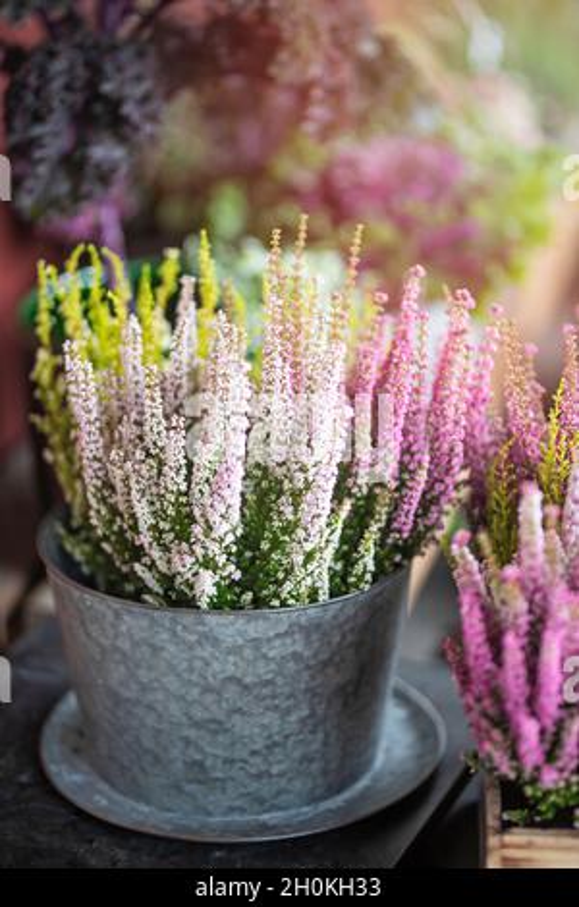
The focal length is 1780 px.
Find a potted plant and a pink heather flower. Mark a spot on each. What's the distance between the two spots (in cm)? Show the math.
Potted plant: pixel (238, 543), depth ≈ 105.3 cm
Pink heather flower: pixel (448, 413), depth ≈ 106.5 cm
Offset in the image plane ≈ 14.7 cm
Depth offset = 106.5 - 105.3 = 1.2 cm
Straight-line distance = √(offset in the image plane² + depth offset²) = √(14.7² + 1.2²) = 14.7 cm
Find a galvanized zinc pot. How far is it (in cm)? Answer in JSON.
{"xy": [228, 693], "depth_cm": 105.8}
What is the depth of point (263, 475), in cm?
105.4
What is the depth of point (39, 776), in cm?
115.9
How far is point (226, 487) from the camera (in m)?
1.01
